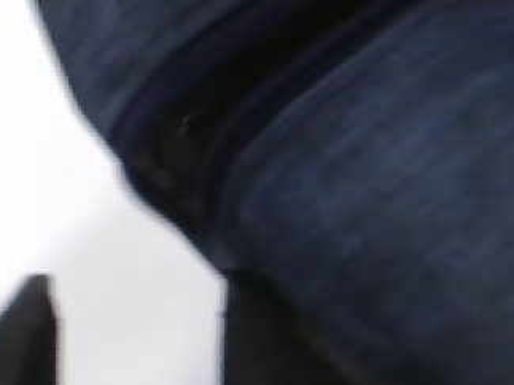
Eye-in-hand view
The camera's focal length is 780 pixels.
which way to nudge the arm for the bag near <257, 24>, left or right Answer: Right
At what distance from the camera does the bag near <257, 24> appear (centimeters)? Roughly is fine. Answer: ~11 cm
